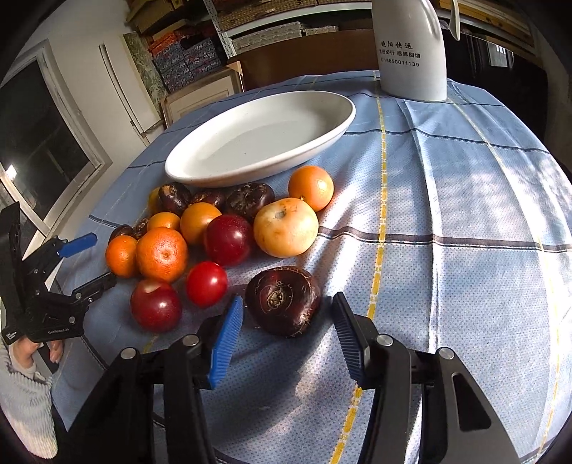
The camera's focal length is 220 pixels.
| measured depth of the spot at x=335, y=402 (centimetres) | 9.0 |
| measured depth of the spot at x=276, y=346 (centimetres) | 11.7 |
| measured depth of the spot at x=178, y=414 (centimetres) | 4.0 |
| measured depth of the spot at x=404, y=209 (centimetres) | 15.1 |
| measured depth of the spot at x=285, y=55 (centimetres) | 84.0 |
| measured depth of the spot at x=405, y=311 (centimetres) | 10.9 |
